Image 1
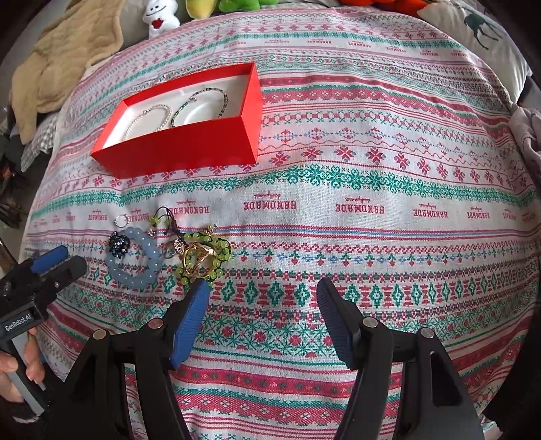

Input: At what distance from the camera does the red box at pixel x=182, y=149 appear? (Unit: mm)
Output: Maybe 164mm.
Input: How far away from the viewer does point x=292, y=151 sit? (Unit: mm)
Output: Roughly 176mm.
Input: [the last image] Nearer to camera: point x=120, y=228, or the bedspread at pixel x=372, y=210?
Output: I'd say the bedspread at pixel x=372, y=210.
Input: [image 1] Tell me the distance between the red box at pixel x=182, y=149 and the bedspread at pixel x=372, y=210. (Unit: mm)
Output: Approximately 166mm.
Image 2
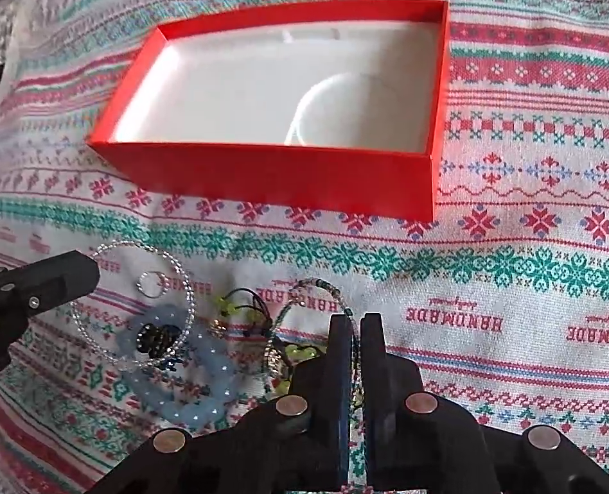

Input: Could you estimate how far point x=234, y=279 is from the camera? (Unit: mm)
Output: That's 192mm.
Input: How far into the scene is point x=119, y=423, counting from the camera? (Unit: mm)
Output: Depth: 193mm.
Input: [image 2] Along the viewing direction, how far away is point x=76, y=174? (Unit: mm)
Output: Depth: 248mm.
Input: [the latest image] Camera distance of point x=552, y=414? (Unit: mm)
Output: Looks like 132mm.
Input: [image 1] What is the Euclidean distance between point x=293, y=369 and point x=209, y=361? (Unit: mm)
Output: Close to 58mm.
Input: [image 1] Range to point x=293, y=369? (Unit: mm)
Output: 113mm from the camera.
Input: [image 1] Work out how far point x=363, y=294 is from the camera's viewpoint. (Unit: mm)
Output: Estimated at 129mm.
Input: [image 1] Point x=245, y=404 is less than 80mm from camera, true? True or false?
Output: False
